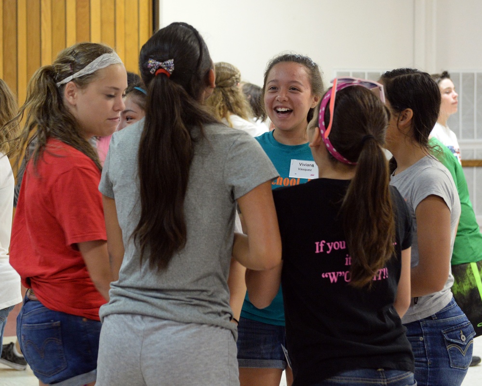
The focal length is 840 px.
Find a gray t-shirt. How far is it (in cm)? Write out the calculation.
Position in the image: (205, 227)
Endpoints: (160, 316), (212, 125)
Size in the image = sqrt((212 - 160)^2 + (316 - 125)^2) = 198 px
Real size: about 44.2 cm
Distance = focal length * real size / size in the image = 840 * 44.2 / 198 = 187.5 cm
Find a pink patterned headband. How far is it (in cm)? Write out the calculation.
Position in the image: (331, 100)
Endpoints: (325, 145), (355, 77)
Size in the image = sqrt((355 - 325)^2 + (145 - 77)^2) = 74 px
Real size: about 17.4 cm
Distance = focal length * real size / size in the image = 840 * 17.4 / 74 = 197.5 cm
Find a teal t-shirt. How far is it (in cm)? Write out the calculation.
Position in the image: (284, 180)
Endpoints: (264, 322), (286, 145)
Size in the image = sqrt((286 - 264)^2 + (322 - 145)^2) = 178 px
Real size: about 55.5 cm
Distance = focal length * real size / size in the image = 840 * 55.5 / 178 = 261.9 cm
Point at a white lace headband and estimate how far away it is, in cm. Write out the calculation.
Position in the image: (94, 66)
Endpoints: (57, 84), (118, 55)
Size in the image = sqrt((118 - 57)^2 + (84 - 55)^2) = 68 px
Real size: about 18.8 cm
Distance = focal length * real size / size in the image = 840 * 18.8 / 68 = 232.2 cm
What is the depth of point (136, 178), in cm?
191.2
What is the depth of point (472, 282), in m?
2.504
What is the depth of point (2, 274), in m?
2.696
